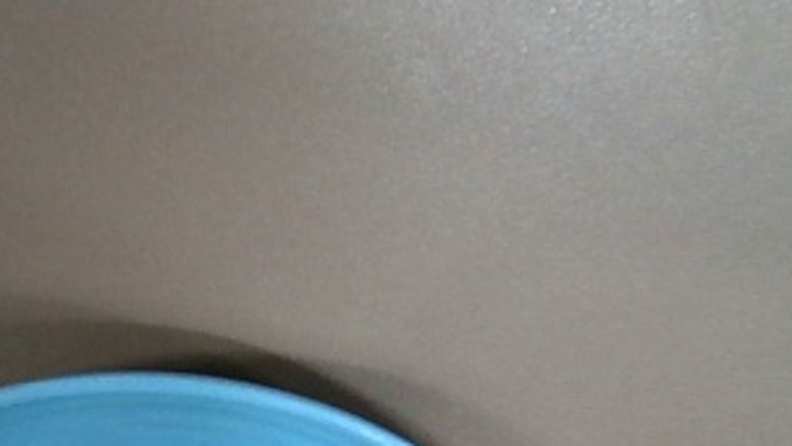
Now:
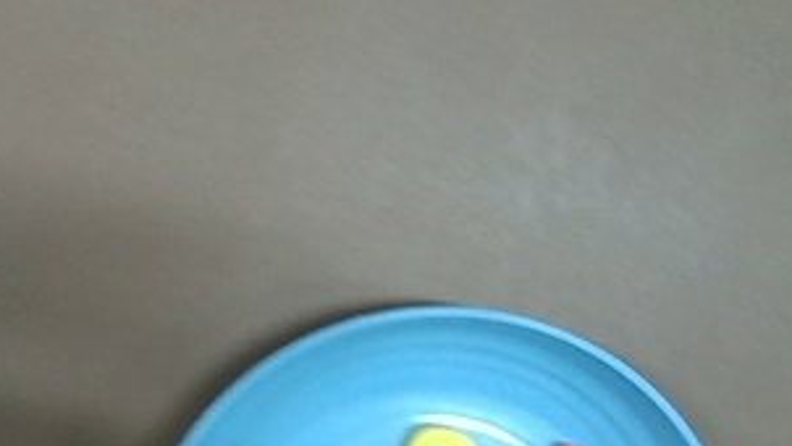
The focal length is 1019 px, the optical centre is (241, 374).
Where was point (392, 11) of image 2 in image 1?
out of view
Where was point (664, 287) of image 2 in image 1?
[523, 294]
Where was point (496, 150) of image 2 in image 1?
[227, 66]
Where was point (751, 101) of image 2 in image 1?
out of view
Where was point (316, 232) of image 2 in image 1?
out of view
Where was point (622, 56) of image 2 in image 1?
out of view
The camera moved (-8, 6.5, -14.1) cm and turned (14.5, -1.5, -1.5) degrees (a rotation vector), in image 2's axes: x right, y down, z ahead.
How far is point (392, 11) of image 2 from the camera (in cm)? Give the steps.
In image 1: out of view, so can't triangulate
Depth: about 32.6 cm
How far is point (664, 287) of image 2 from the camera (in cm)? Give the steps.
In image 1: (523, 294)
Lens distortion: small
With the camera's turn undone = (523, 294) rotated by (-14.5, 1.5, 1.5) degrees = (555, 562)
Disparity in y = 562 - 287 = 275 px
Pixels from centre = 562 - 374 = 188 px
Depth = (focal length * move down - pixels from centre * move ahead) / disparity = (1019 * 6.5 - 188 * (-14.1)) / 275 = (6623.5 - (-2650.8)) / 275 = 9274.3 / 275 = 33.7 cm
